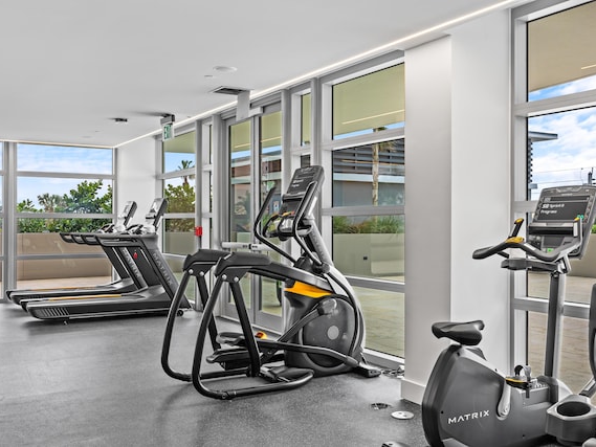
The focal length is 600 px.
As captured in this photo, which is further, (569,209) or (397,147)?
(397,147)

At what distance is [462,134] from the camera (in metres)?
3.92

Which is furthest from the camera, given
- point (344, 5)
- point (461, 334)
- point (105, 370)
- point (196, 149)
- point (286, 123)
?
point (196, 149)

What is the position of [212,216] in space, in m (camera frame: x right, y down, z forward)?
(-1.14, -0.10, 7.90)

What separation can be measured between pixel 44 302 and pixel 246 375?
156 inches

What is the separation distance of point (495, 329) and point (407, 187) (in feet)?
3.73

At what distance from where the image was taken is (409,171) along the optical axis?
4.23 metres

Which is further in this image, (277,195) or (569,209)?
(277,195)

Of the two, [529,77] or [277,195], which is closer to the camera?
[529,77]

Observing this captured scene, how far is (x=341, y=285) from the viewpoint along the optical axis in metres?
4.72

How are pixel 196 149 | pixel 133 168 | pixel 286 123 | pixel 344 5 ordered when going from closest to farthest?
1. pixel 344 5
2. pixel 286 123
3. pixel 196 149
4. pixel 133 168

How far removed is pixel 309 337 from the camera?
15.1 ft

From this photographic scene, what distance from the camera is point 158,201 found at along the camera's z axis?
26.6 feet

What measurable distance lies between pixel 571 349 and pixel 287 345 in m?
1.93

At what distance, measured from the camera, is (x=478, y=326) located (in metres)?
2.95

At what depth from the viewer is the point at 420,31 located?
3946mm

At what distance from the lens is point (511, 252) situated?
13.3ft

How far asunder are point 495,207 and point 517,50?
110 cm

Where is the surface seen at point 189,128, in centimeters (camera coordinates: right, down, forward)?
(-157, -138, 863)

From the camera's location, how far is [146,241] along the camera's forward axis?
786 centimetres

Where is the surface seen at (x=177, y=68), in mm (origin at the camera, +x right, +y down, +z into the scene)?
(-1036, -1334, 5142)

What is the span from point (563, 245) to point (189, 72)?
352cm

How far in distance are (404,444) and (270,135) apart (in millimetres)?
4379
